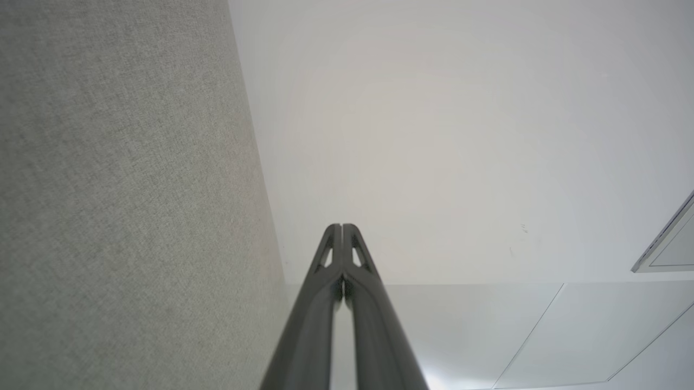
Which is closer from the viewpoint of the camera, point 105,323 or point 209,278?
point 105,323

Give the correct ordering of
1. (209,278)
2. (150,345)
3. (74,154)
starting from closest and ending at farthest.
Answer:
1. (74,154)
2. (150,345)
3. (209,278)

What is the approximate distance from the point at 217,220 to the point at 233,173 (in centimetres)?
6.4

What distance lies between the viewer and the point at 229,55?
0.318 meters

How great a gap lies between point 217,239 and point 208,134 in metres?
0.104

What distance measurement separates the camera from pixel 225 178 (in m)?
0.288

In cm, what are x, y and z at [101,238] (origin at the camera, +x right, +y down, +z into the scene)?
(-13.8, 3.0, 14.4)

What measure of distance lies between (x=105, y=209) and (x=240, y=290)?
0.669ft

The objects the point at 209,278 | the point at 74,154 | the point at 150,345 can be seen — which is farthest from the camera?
the point at 209,278

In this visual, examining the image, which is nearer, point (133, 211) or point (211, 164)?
point (133, 211)

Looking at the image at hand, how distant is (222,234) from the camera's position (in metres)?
0.277

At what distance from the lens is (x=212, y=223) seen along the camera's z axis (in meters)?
0.258

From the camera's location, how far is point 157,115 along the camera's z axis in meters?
0.189

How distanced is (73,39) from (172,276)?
16.2cm

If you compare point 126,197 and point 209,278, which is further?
point 209,278

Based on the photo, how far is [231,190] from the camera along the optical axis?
30.1cm

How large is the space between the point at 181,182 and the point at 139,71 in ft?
0.277

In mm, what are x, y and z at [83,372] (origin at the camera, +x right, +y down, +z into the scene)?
(-143, 102, 133)

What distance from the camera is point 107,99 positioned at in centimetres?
14.8

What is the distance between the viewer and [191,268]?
223 mm

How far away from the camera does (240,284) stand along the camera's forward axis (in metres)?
0.320

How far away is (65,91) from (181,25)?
5.04 inches

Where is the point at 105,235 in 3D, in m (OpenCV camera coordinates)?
(-0.138, 0.029, 0.146)
